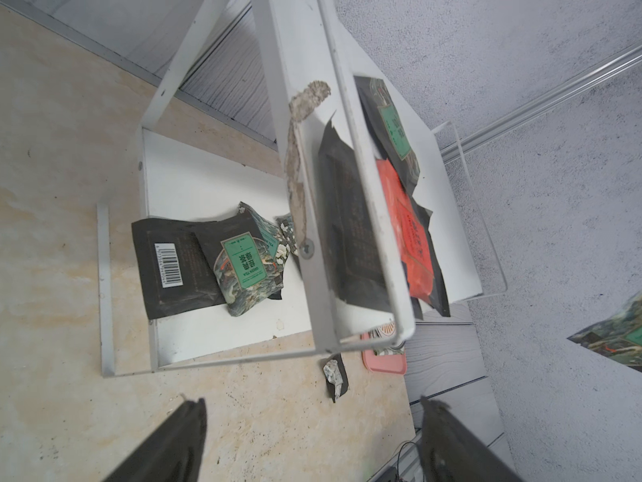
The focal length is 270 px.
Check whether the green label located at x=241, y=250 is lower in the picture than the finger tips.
No.
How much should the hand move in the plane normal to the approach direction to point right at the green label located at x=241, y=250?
The gripper should go 62 millimeters left and 31 millimeters down.
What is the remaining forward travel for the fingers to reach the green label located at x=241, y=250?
183 millimeters in the pointing direction.
